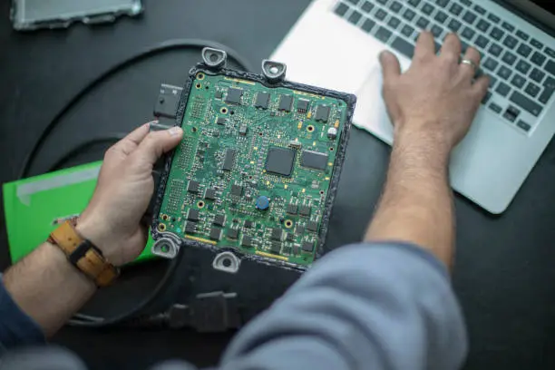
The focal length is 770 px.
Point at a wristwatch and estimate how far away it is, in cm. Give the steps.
Position in the image: (83, 254)
Endpoints: (56, 228), (111, 282)
Span in the image = sqrt((111 - 56)^2 + (282 - 228)^2) = 77 px
Physical span ≈ 7.5 cm
Distance from the camera = focal length * physical span / span in the image = 770 * 7.5 / 77 = 75.0 cm
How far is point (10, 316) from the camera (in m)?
0.717
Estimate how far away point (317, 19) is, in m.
0.856
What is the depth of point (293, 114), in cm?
74.4
